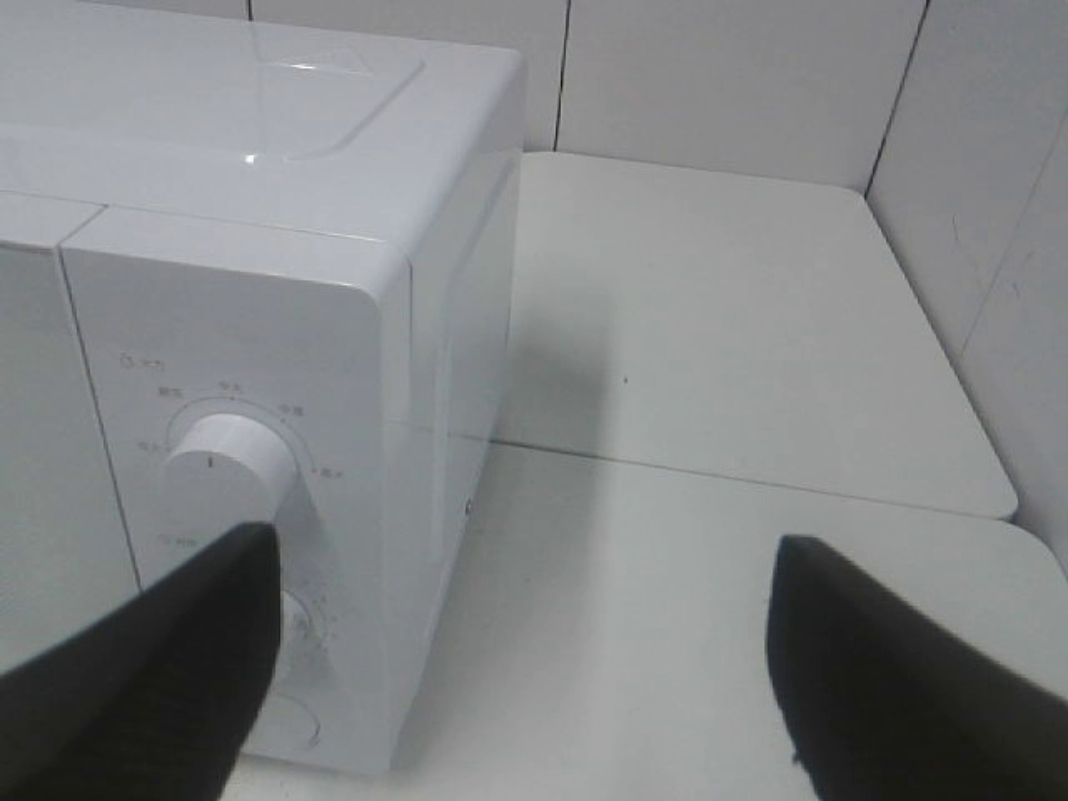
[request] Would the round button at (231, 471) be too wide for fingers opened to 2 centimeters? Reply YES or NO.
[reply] YES
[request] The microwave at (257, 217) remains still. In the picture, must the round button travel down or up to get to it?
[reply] Up
